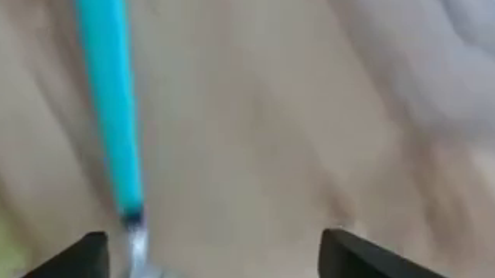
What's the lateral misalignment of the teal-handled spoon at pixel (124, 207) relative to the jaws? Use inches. Left: 1.2in
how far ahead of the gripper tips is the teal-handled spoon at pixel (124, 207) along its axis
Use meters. 0.081m
